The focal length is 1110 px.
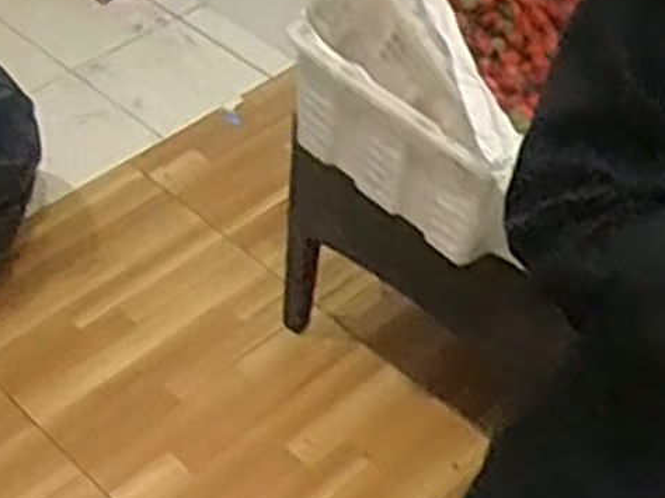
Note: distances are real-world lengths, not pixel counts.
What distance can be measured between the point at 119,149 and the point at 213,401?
57.3cm

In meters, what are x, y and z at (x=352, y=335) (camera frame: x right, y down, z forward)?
(0.031, 0.137, 1.752)

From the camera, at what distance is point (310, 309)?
1.765m

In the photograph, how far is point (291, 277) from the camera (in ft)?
5.804

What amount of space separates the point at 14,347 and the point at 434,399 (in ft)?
2.118

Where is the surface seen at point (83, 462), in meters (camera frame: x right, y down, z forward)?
(-0.361, 0.310, 1.571)

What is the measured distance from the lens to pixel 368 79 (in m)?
1.287

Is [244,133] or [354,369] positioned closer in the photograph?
[354,369]

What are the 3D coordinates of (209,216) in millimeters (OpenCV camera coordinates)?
(-221, -58, 1988)

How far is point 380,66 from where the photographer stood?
1.287m

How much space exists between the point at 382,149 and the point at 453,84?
6.06 inches

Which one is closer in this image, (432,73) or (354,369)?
(432,73)

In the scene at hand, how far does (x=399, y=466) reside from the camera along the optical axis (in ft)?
5.292

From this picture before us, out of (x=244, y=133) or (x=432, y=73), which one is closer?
(x=432, y=73)

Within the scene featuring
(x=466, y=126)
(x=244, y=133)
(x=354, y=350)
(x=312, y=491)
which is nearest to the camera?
(x=466, y=126)

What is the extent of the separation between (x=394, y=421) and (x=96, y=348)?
1.556 ft

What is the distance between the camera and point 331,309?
1.773 meters

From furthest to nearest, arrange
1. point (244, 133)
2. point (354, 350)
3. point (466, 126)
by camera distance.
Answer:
point (244, 133) > point (354, 350) > point (466, 126)

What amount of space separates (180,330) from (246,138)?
45.7 cm

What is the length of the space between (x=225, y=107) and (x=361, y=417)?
2.319 feet

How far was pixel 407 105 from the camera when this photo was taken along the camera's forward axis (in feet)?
4.130

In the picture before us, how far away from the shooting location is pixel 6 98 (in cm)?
170.4

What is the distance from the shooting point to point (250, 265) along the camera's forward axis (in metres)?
1.838
